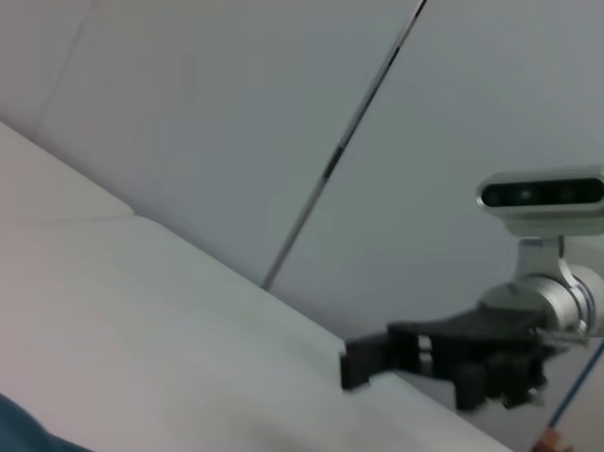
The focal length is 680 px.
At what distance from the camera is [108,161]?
36.61 inches

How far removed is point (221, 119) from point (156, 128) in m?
0.09

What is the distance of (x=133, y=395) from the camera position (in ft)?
1.61

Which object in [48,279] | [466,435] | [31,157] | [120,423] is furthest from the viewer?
[31,157]

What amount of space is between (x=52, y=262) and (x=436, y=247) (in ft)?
1.45

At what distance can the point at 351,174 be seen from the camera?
33.35 inches

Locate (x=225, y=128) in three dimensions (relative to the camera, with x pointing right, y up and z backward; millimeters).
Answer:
(-100, 128, -886)

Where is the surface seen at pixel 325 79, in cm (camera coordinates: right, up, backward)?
(3.0, 18.3, -84.4)

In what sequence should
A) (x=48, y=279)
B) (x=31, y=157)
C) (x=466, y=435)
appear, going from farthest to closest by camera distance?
(x=31, y=157) → (x=466, y=435) → (x=48, y=279)

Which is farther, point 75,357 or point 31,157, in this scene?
point 31,157

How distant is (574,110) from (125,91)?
56.6 cm

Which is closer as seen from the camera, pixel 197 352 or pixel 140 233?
pixel 197 352

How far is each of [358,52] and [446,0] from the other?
4.61 inches

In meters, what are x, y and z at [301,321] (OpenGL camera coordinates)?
(-0.001, -0.116, -0.828)

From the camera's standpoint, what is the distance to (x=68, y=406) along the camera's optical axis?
0.44 metres

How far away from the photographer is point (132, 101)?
0.92m

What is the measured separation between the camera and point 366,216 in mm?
847

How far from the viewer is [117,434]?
440mm

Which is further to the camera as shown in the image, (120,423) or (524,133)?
(524,133)

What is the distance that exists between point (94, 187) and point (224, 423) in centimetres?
48.2

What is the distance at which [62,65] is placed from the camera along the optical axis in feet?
3.06

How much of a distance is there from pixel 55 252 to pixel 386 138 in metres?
0.41

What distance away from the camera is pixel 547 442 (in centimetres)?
85.8
